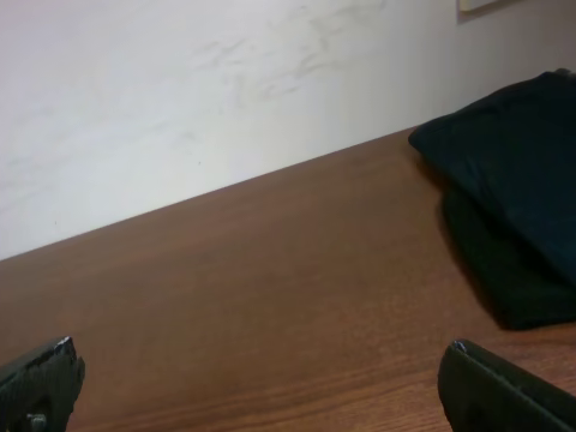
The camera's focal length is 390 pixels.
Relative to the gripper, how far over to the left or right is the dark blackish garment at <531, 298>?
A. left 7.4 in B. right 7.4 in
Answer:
B
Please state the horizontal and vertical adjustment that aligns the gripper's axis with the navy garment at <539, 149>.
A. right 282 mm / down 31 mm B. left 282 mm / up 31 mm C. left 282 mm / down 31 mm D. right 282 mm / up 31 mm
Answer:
A
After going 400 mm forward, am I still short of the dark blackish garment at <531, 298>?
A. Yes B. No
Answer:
B
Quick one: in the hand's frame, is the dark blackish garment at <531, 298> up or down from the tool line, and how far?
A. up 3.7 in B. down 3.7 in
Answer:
B
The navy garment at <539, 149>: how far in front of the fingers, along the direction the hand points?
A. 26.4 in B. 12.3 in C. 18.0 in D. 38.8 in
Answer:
B
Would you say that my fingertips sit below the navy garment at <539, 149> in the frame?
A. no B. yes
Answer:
B
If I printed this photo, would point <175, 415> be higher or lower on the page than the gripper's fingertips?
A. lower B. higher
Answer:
A
